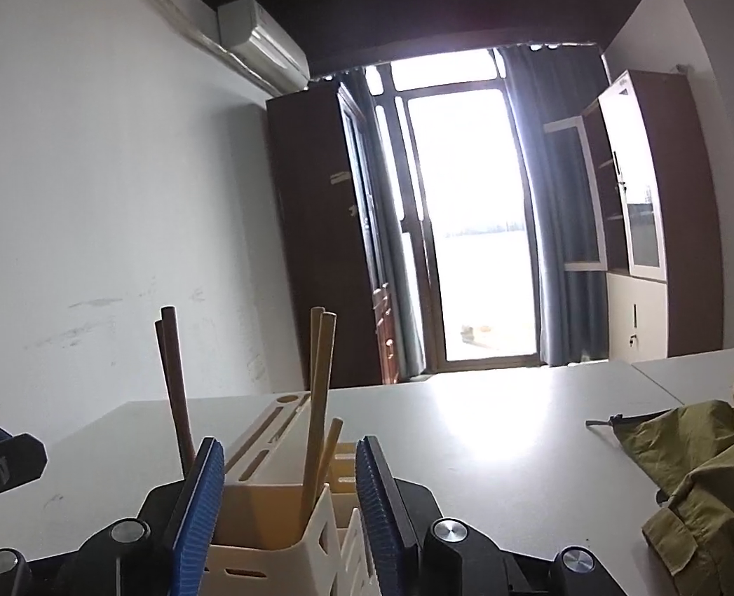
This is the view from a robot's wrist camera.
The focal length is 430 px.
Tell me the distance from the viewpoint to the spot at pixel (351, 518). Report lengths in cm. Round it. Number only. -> 24
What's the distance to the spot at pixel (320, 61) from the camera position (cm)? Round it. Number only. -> 291
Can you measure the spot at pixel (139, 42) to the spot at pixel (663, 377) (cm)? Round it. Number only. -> 179
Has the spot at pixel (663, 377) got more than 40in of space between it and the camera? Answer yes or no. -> no
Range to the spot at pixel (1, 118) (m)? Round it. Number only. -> 0.67
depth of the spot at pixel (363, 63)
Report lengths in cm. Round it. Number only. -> 291
